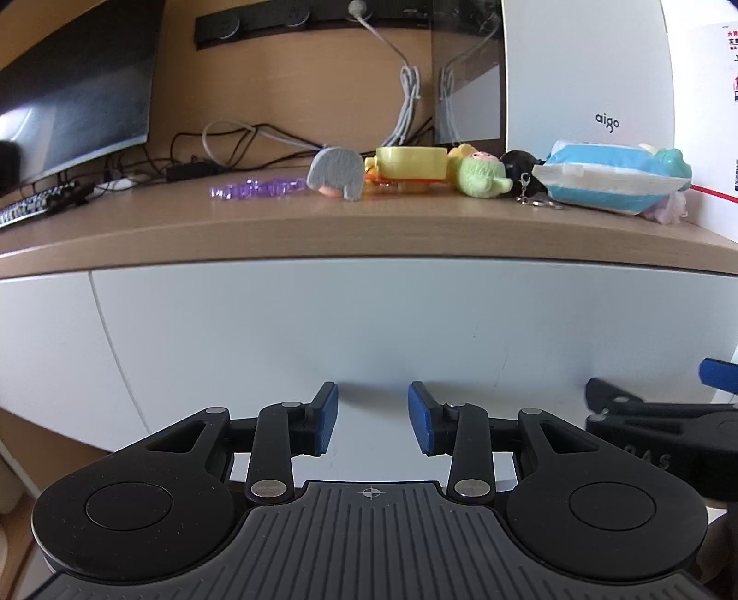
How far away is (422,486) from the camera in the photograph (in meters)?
0.061

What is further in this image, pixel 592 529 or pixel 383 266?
pixel 383 266

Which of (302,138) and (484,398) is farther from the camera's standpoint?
(302,138)

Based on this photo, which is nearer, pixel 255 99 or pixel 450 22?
pixel 450 22

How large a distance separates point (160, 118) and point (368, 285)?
0.727m

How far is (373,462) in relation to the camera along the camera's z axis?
0.183 metres

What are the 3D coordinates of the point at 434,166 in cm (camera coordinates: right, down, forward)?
(3.5, -7.5, 17.3)

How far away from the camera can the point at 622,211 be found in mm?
160

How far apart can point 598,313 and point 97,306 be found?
26.5 centimetres

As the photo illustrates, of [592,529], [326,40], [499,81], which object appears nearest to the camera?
[592,529]

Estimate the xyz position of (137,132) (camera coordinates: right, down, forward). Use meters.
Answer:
(-0.426, -0.317, 0.464)

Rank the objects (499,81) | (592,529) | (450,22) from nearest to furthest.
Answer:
(592,529) → (499,81) → (450,22)

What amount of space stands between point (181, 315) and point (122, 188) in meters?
0.646

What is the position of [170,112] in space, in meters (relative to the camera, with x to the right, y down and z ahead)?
(-0.421, -0.409, 0.554)

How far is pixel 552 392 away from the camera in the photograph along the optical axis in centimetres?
16.4

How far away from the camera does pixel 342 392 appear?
0.163 meters

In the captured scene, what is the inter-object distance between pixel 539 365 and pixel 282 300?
12.7 cm

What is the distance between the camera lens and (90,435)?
0.664 feet

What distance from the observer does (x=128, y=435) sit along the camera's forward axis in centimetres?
19.3

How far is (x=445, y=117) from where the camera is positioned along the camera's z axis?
0.456 m

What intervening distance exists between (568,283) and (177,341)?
19.0 centimetres

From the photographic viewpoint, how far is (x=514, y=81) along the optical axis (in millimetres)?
215

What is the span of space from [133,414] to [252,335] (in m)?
0.124
